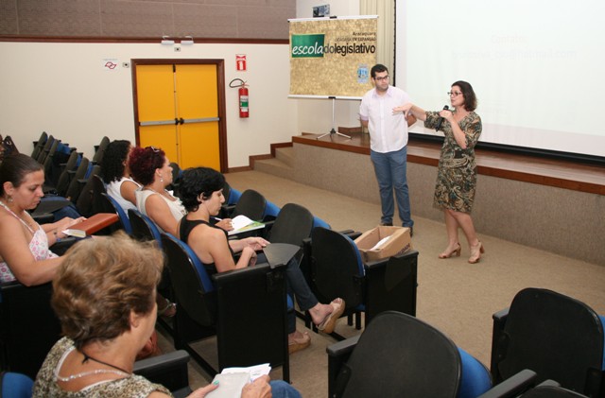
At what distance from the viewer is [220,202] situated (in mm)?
3059

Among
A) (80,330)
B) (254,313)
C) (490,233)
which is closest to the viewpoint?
(80,330)

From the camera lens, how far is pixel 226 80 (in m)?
9.23

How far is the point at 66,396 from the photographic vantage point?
1.46m

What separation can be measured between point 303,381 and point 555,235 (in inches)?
123

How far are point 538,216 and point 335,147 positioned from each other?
3120 millimetres

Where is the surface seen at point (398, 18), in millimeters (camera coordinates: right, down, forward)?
(1291, -2429, 7633)

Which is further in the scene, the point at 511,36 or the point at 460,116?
the point at 511,36

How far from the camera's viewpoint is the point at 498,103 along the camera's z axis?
6.33m

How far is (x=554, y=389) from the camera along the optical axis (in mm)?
1498

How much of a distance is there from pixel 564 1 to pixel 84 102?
20.6 feet

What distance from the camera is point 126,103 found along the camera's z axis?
842cm

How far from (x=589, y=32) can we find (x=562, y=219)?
5.94ft

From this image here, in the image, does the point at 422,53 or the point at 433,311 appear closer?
the point at 433,311

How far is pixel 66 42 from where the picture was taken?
7855mm

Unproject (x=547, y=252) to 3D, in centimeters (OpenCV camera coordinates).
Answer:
(225, 49, 519)

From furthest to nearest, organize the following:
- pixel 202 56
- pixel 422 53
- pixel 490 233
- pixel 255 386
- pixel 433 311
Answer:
1. pixel 202 56
2. pixel 422 53
3. pixel 490 233
4. pixel 433 311
5. pixel 255 386

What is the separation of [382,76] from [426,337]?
13.1 ft

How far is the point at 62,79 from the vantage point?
792 cm

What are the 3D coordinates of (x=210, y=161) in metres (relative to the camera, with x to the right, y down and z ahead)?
(-1.53, -0.63, 9.42)

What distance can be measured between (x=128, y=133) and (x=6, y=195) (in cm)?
587

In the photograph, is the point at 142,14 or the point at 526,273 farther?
the point at 142,14

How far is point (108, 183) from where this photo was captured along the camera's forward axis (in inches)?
176
